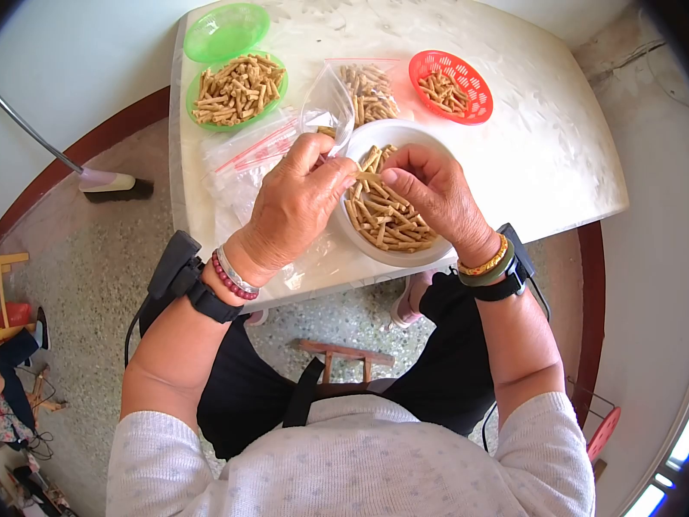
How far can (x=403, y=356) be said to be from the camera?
2.770ft

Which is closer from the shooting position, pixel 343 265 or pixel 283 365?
pixel 343 265

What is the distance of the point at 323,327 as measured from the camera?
0.805 meters

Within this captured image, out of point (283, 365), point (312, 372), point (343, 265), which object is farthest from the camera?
point (283, 365)

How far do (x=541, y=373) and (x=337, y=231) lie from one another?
13.17 inches

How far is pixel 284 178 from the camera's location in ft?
0.646

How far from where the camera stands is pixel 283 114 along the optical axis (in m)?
0.347

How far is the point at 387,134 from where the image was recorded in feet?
1.139

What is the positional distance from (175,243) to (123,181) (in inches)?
27.11

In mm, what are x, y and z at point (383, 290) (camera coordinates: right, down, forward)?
(125, 100, 835)

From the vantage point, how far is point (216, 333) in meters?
0.252

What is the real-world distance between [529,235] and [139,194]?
3.698 ft

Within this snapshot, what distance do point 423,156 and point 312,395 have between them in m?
0.360

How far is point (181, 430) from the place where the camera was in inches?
6.99

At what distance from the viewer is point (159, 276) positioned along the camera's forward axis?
214 mm

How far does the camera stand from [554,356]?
0.232 meters

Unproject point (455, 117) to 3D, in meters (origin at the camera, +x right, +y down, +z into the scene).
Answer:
(0.184, -0.230, 0.361)

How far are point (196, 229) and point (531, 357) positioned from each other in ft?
1.582

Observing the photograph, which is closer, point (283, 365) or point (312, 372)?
point (312, 372)

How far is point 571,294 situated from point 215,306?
1.511 meters

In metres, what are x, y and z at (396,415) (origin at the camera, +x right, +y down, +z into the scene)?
(0.080, 0.230, 0.338)

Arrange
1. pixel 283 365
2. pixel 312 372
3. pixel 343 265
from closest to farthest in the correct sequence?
pixel 343 265 < pixel 312 372 < pixel 283 365
